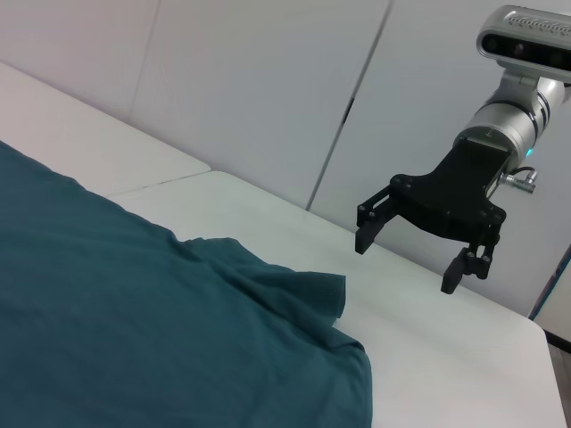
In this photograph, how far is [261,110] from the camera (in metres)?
0.930

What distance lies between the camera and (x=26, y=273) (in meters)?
0.475

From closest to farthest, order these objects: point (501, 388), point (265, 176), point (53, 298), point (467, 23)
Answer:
1. point (53, 298)
2. point (501, 388)
3. point (467, 23)
4. point (265, 176)

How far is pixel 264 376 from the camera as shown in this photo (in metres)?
0.463

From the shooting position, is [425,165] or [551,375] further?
[425,165]

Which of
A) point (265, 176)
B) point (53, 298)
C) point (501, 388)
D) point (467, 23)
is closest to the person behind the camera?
point (53, 298)

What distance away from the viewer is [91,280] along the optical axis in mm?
500

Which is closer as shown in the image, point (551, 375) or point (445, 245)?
point (551, 375)

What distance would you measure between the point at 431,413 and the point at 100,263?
1.128 ft

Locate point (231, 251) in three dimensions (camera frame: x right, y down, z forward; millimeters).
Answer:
(-57, 41, 646)

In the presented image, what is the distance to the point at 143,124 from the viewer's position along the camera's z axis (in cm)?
103.0

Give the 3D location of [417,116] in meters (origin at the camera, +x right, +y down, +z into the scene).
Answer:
(0.212, -0.155, 0.836)

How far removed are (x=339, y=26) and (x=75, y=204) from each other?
48.4cm

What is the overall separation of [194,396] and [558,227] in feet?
2.046

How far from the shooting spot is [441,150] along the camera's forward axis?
83.5cm

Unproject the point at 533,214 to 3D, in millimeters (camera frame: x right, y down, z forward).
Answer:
(375, -4, 813)

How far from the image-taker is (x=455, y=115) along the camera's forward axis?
32.10 inches

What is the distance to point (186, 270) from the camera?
577 millimetres

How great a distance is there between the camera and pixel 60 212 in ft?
1.970

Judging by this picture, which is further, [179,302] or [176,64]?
[176,64]

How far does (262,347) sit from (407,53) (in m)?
0.527

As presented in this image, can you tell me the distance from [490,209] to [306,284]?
0.206m

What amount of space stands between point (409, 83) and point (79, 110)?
58.8 cm
